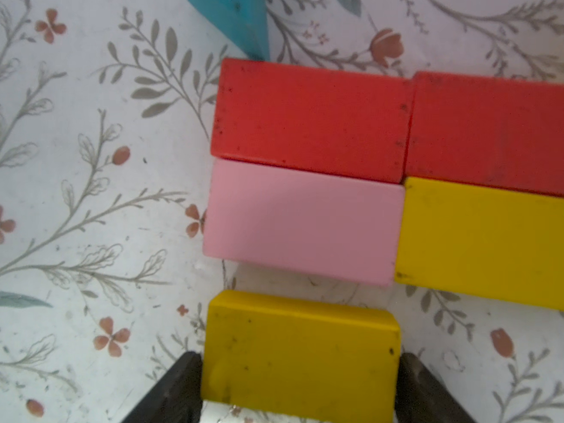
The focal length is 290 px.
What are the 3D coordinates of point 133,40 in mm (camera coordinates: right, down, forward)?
(-57, -61, 113)

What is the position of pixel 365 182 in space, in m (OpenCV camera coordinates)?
(0.026, -0.008, 0.087)

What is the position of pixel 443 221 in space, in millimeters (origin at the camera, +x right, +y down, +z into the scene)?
(48, 3, 83)

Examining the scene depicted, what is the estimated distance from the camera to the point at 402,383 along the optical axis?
0.290ft

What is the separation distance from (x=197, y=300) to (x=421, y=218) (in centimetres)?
8.3

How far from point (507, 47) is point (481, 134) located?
0.037m

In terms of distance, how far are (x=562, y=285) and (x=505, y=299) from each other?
1.6cm

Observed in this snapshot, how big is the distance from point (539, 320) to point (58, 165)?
184mm

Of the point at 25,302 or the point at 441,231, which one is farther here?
the point at 25,302

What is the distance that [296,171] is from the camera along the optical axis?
0.090 metres

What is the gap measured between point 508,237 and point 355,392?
0.062 m

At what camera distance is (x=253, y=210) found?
3.62 inches

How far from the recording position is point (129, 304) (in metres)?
0.115

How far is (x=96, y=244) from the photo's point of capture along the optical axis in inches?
4.59

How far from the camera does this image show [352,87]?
8.6 cm

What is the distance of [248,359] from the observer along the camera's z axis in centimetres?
9.1

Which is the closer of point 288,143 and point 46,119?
point 288,143

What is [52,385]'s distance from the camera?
120 mm

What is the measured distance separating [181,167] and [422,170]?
0.278 ft

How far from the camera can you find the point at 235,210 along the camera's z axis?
93 mm
